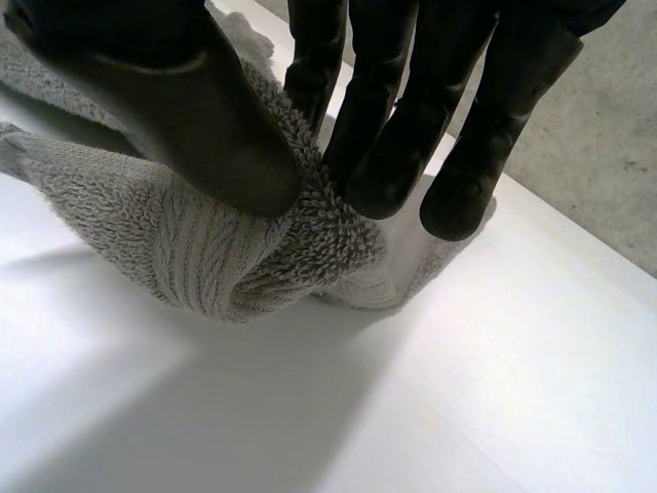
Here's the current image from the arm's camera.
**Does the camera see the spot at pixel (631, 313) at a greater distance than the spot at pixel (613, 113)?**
no

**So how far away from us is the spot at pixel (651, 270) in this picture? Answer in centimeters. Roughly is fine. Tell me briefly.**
I'd say 59 cm.

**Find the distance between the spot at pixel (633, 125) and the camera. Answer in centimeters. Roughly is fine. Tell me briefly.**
Somewhere near 55 cm.

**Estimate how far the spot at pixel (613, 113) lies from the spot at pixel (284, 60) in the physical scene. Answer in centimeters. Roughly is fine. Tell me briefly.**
They're about 47 cm apart.

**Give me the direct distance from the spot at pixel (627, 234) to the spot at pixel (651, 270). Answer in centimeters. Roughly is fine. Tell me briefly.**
About 6 cm, straight-line.

